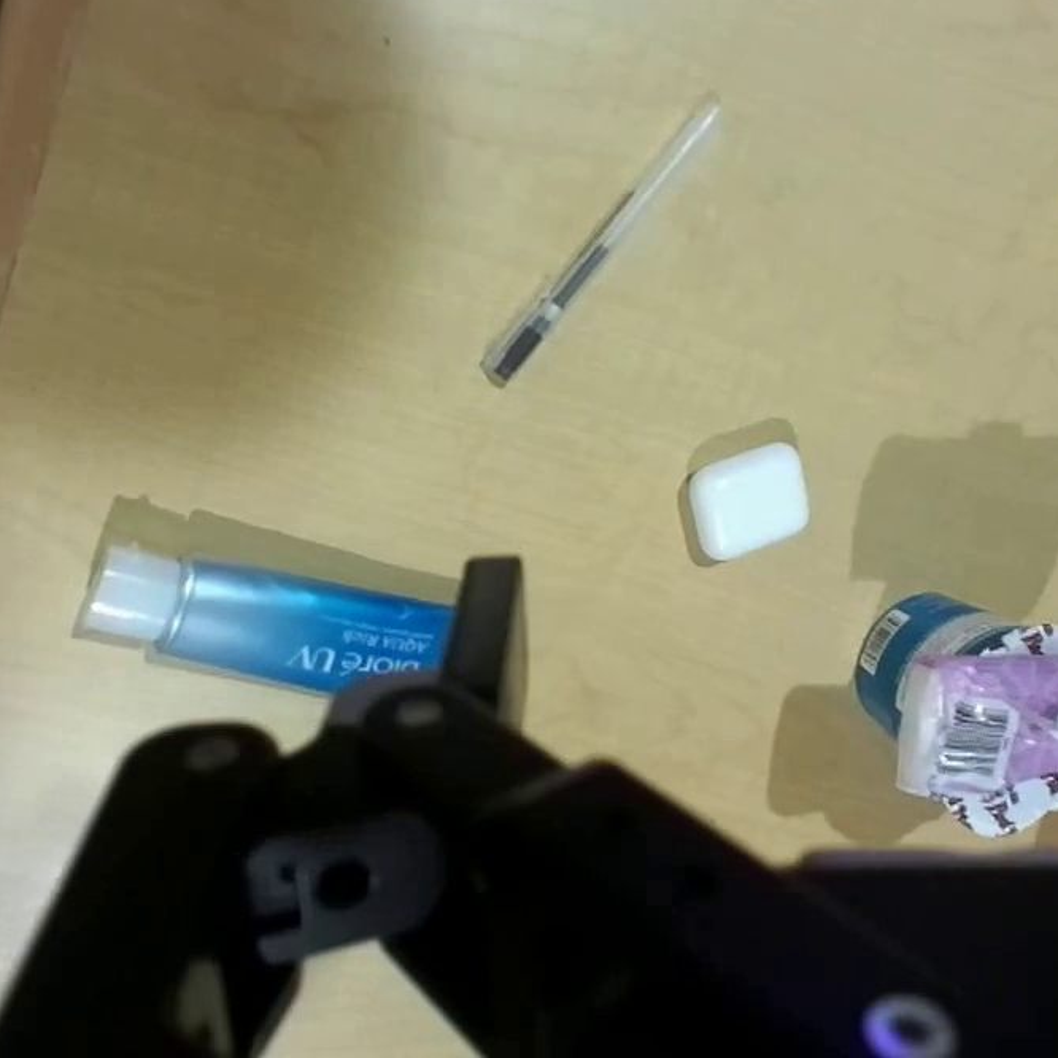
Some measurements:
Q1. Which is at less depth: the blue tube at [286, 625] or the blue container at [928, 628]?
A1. blue tube

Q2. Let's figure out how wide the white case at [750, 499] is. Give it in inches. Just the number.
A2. 2.2

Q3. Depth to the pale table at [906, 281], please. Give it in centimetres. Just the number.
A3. 52.1

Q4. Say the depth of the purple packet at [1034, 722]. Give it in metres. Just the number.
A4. 0.459

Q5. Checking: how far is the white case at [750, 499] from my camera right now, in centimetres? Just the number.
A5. 50.1

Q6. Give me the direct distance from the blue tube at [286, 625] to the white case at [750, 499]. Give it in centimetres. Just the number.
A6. 19.7

